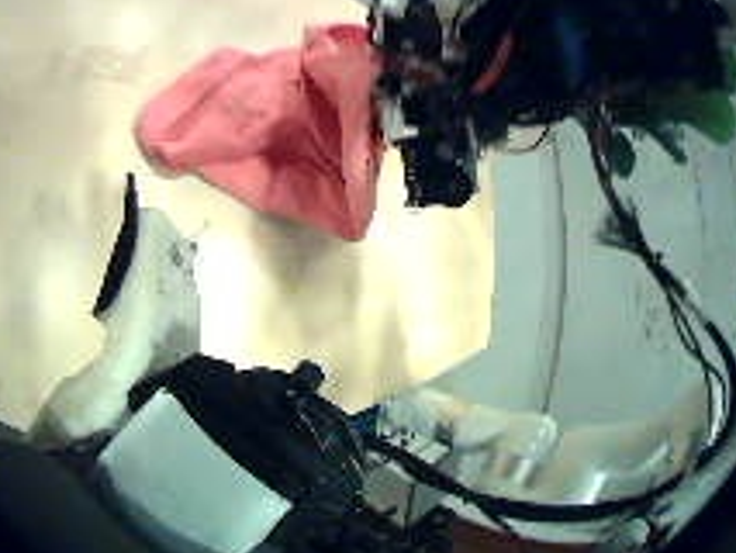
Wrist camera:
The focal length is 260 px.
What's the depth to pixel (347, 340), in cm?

From where the picture was taken, pixel (347, 340) is about 40.6 cm away.

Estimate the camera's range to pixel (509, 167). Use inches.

The distance from the camera to pixel (509, 167) is 41.8 in.

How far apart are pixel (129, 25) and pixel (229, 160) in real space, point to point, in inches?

Straight-line distance, pixel (129, 25) to pixel (229, 160): 8.4 in.

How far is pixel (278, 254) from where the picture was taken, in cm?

Pixel (278, 254) has a depth from the camera of 31.0 cm.

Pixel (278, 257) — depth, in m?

The depth of pixel (278, 257) is 0.311 m.

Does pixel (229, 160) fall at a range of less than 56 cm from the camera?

Yes

